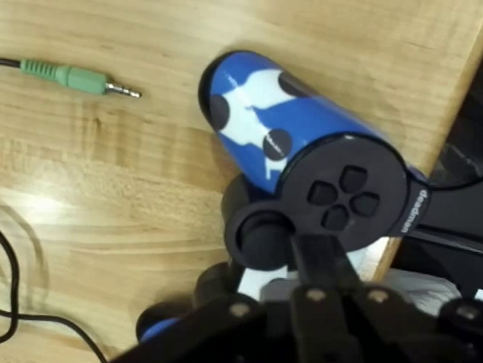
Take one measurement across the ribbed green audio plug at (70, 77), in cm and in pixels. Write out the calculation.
Actual size ≈ 5.0 cm
Opposite edges: (18, 66), (139, 92)
Size in pixels = √((139 − 18)² + (92 − 66)²) = 124 px
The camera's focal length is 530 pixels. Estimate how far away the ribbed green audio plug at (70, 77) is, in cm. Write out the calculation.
Distance = focal length × actual size ÷ size in pixels = 530 × 5.0 ÷ 124 = 21.4 cm
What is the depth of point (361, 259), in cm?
24.4
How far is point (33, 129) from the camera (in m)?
0.242
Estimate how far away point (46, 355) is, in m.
0.301
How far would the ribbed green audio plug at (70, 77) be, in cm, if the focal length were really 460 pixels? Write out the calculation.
Distance = focal length × actual size ÷ size in pixels = 460 × 5.0 ÷ 124 = 18.5 cm
